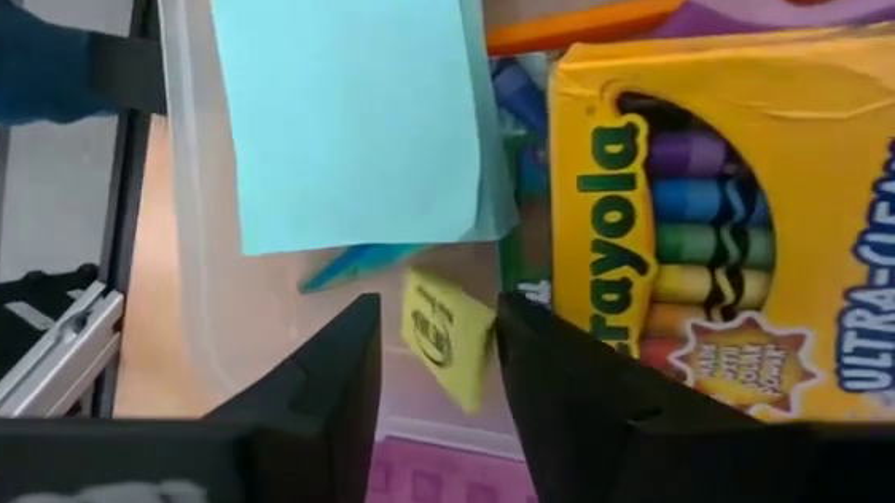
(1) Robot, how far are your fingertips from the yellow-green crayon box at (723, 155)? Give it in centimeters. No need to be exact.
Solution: About 6 cm straight-line.
